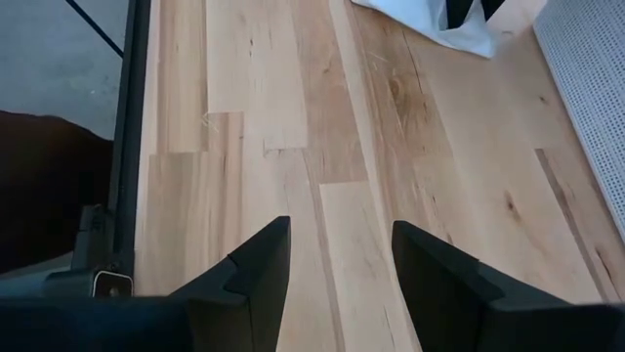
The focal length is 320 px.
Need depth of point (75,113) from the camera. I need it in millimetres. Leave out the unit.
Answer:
993
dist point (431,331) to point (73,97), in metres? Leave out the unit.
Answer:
1.270
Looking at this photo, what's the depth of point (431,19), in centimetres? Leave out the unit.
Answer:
33.9
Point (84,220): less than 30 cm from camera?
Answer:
Yes.
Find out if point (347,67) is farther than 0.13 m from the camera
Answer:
Yes.
